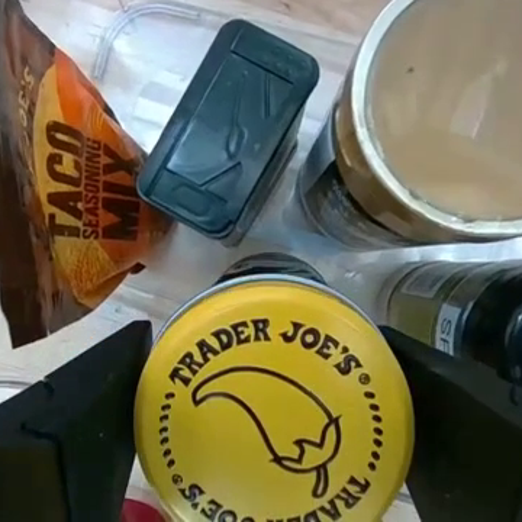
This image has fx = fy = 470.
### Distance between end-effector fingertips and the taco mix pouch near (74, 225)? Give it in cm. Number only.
7.0

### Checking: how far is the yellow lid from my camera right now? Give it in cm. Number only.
7.6

